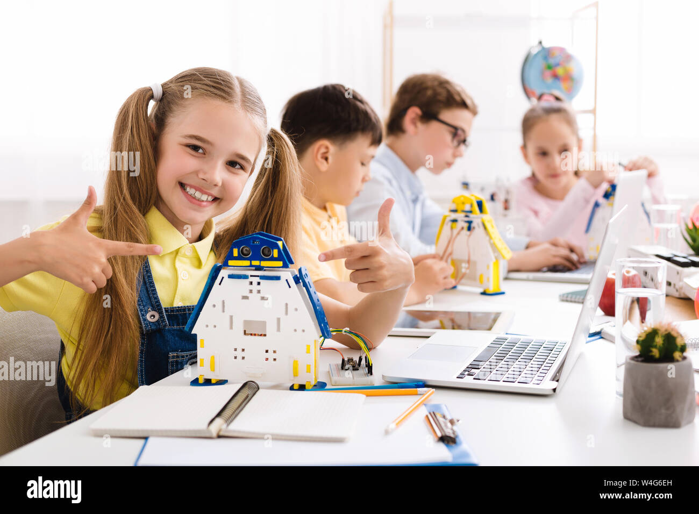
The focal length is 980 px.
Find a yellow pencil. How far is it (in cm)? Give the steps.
Location: (381, 392)
Edges: (315, 392), (433, 390)
Apparent size = sqrt((433 - 315)**2 + (392 - 390)**2) = 118 px
Actual size ~ 13.7 cm
Depth = focal length * actual size / apparent size = 980 * 13.7 / 118 = 113.8 cm
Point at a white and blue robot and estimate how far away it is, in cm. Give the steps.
Location: (258, 318)
Edges: (256, 232), (261, 380)
Apparent size = sqrt((261 - 256)**2 + (380 - 232)**2) = 148 px
Actual size ~ 17.3 cm
Depth = focal length * actual size / apparent size = 980 * 17.3 / 148 = 114.6 cm
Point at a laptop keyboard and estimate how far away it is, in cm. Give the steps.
Location: (514, 360)
Edges: (456, 377), (561, 350)
Apparent size = sqrt((561 - 456)**2 + (377 - 350)**2) = 108 px
Actual size ~ 13.9 cm
Depth = focal length * actual size / apparent size = 980 * 13.9 / 108 = 126.1 cm
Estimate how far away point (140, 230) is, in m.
1.337
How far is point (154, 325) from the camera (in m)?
1.311
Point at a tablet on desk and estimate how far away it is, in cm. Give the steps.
Location: (451, 321)
Edges: (390, 332), (513, 316)
Apparent size = sqrt((513 - 390)**2 + (332 - 316)**2) = 124 px
Actual size ~ 19.4 cm
Depth = focal length * actual size / apparent size = 980 * 19.4 / 124 = 153.3 cm
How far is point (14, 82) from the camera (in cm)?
193.1
